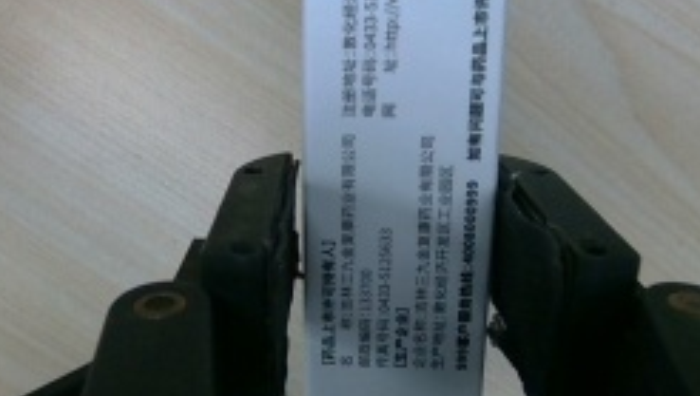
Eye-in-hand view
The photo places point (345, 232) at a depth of 8.3 centimetres.
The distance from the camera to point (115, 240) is 19.4 centimetres.
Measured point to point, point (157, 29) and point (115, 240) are 6.7 centimetres apart.
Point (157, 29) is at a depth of 17.7 centimetres.
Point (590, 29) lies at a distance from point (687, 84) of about 3.3 centimetres.
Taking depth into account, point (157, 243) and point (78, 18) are 7.2 centimetres apart.
